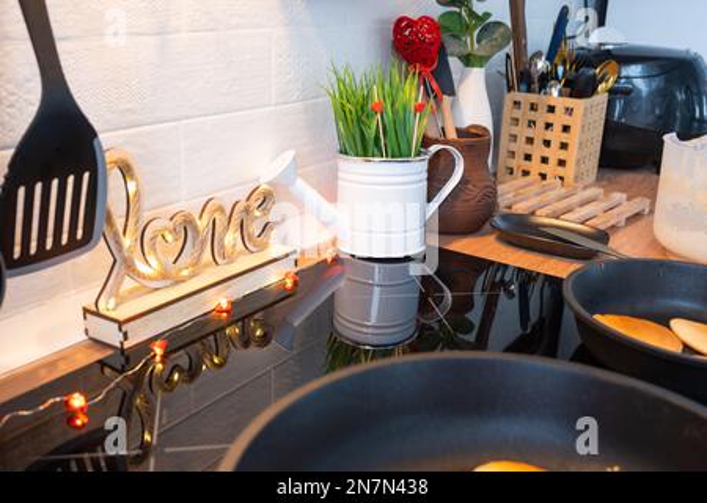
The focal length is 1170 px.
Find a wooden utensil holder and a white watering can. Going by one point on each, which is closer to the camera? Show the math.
Wooden utensil holder: pixel (552, 137), depth: about 174.9 cm
White watering can: pixel (373, 201), depth: about 139.2 cm
Depths: 139.2 < 174.9
Answer: white watering can
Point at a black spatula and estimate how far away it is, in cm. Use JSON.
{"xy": [446, 91], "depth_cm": 156.6}
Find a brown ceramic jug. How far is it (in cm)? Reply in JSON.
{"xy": [472, 184], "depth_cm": 151.5}
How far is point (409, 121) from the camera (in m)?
1.39
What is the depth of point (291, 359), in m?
1.20
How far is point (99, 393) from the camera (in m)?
1.12
